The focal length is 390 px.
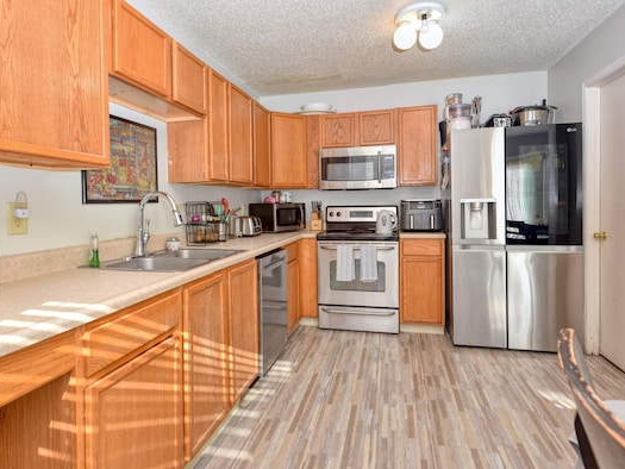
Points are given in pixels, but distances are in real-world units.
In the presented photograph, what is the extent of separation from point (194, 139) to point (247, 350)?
4.49 ft

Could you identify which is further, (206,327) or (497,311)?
(497,311)

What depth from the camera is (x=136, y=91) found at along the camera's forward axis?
1.82 metres

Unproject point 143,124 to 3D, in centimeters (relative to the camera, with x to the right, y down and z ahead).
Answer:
(-102, -66, 228)

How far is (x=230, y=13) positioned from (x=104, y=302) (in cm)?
211

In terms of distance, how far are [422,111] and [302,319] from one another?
228cm

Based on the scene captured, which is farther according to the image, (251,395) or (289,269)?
(289,269)

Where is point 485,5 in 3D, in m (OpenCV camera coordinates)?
(1.07, -1.43, 2.50)

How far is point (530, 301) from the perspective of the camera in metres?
3.09

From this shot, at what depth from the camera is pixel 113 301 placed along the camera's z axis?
1099 millimetres

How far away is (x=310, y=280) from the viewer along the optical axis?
12.1ft

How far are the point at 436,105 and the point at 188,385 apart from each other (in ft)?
10.9

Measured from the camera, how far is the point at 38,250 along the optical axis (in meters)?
1.57

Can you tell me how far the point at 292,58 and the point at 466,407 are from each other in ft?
9.34

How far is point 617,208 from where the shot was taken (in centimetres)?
277

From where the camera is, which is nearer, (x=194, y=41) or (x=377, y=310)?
(x=194, y=41)

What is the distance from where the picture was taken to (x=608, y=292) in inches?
114

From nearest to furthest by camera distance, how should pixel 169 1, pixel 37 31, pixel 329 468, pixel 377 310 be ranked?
pixel 37 31 < pixel 329 468 < pixel 169 1 < pixel 377 310

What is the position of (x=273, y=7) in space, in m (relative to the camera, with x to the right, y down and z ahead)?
(-0.25, -1.41, 2.40)

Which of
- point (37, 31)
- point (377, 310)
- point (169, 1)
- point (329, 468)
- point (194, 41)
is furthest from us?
point (377, 310)

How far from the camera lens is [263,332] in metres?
2.47

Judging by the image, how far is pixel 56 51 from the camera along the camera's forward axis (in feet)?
3.88

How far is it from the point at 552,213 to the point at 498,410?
159cm
